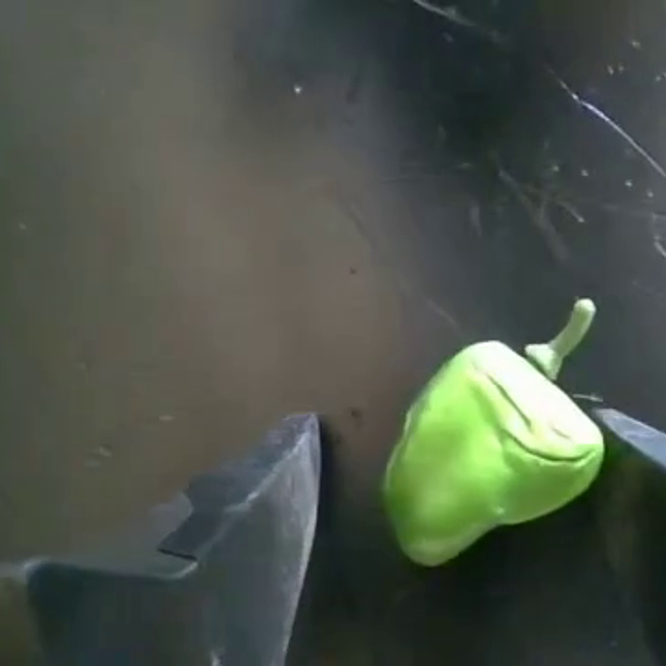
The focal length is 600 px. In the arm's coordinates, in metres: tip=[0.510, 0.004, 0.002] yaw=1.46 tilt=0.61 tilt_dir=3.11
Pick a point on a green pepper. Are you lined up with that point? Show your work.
Green pepper: pixel (489, 450)
Where the gripper would land, going straight down: (464, 437)
Error right in the picture ~ 0.003 m
Error up in the picture ~ -0.004 m
Picture right, in the arm's axes = (cos(yaw), sin(yaw)) = (cos(1.46), sin(1.46)) = (0.111, 0.994)
Picture up, in the arm's axes = (-sin(yaw), cos(yaw)) = (-0.994, 0.111)
Move = error right * picture right + error up * picture up = 0.003 * (0.111, 0.994) + (-0.004) * (-0.994, 0.111) = (0.004, 0.003) m
Goal = tip + move = (0.510, 0.004) + (0.004, 0.003) = (0.514, 0.007) m
Distance to move = sqrt(0.004**2 + 0.003**2) = 0.005 m
Lined up (within 0.02 m)? 0.005 < 0.02, so yes
